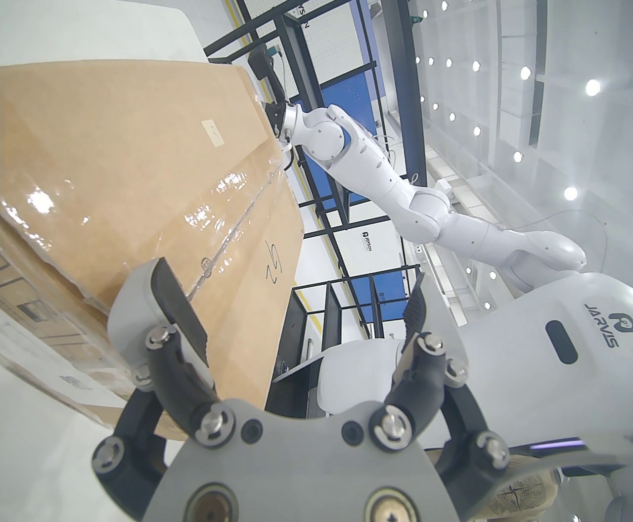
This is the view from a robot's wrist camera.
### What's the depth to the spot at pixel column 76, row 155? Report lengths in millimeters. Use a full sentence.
Relative to the camera, the spot at pixel column 76, row 155 sits at a depth of 85mm.

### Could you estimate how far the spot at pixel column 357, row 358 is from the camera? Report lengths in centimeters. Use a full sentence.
The camera is separated from the spot at pixel column 357, row 358 by 55.2cm.

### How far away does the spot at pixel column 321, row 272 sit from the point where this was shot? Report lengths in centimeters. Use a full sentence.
The range from the camera to the spot at pixel column 321, row 272 is 305.3cm.

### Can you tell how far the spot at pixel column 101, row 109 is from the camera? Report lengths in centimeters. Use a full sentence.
The spot at pixel column 101, row 109 appears at a camera distance of 9.9cm.

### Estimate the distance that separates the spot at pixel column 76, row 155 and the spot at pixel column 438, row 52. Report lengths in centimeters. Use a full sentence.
The 3D distance between the spot at pixel column 76, row 155 and the spot at pixel column 438, row 52 comes to 638.8cm.

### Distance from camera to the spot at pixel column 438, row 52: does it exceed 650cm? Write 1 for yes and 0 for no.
0

